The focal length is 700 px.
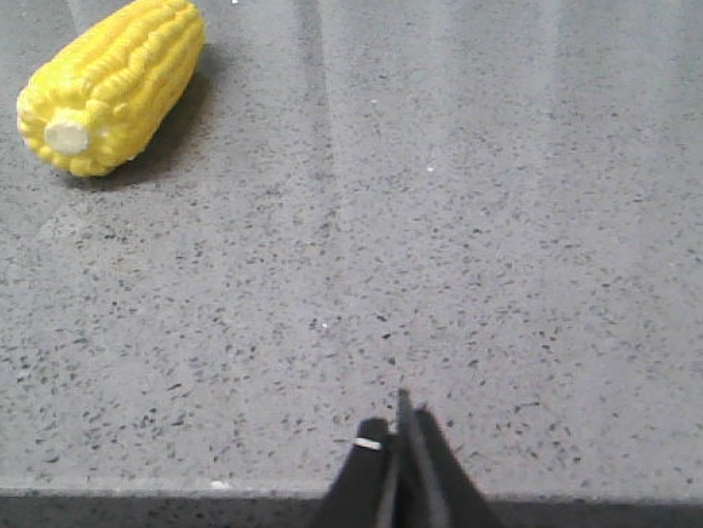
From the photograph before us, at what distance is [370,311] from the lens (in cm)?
22.1

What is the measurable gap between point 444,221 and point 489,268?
0.111 feet

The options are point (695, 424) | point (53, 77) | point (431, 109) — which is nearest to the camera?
point (695, 424)

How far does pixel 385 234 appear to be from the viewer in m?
0.26

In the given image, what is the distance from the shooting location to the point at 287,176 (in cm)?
29.9

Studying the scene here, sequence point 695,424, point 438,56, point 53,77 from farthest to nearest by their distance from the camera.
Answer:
1. point 438,56
2. point 53,77
3. point 695,424

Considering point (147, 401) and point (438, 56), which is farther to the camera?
point (438, 56)

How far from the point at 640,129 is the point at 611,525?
209 mm

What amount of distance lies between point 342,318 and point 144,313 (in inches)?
2.50

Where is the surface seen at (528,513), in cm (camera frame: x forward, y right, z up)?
(16.3, 4.2, -5.8)

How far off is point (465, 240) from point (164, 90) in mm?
154

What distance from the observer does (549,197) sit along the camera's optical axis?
271 mm

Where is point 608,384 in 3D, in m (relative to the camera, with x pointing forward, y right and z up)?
(0.189, 0.070, -0.033)

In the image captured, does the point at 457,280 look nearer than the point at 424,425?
No

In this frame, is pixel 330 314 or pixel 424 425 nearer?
pixel 424 425

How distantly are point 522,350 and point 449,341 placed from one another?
0.070 ft

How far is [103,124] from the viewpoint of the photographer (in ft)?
0.92

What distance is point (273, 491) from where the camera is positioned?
0.17m

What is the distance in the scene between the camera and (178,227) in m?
0.27

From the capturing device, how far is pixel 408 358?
0.20 m

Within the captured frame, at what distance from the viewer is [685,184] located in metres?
0.27

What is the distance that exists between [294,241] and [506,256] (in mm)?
76

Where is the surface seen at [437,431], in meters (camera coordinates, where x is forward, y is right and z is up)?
(0.105, 0.013, -0.025)
